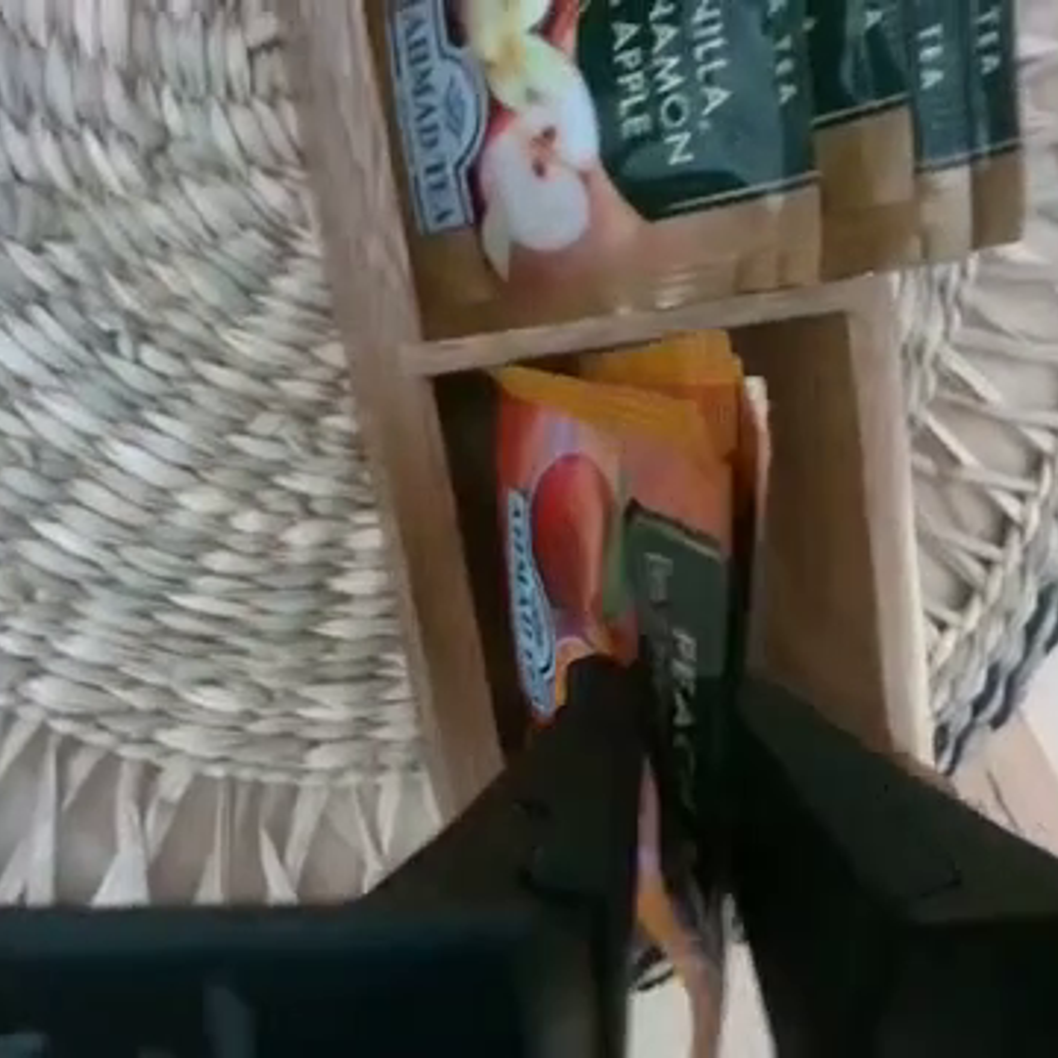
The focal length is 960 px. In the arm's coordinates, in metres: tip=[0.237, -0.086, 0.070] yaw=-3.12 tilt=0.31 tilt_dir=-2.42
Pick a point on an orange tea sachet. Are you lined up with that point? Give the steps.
Orange tea sachet: at (586, 559)
Going straight down, the gripper lands at: (536, 566)
Error right in the picture ~ -0.010 m (measured in the arm's xy plane; from this camera angle, the point appears right of the landing spot)
Error up in the picture ~ 0.015 m
Picture right, in the arm's axes = (cos(yaw), sin(yaw)) = (cos(-3.12), sin(-3.12)) = (-1.000, -0.022)
Picture up, in the arm's axes = (-sin(yaw), cos(yaw)) = (0.022, -1.000)
Move = error right * picture right + error up * picture up = -0.010 * (-1.000, -0.022) + 0.015 * (0.022, -1.000) = (0.010, -0.015) m
New position = tip + move = (0.237, -0.086) + (0.010, -0.015) = (0.247, -0.101) m
Distance to move = sqrt(0.010**2 + (-0.015)**2) = 0.018 m
Lined up (within 0.02 m)? 0.018 < 0.02, so yes
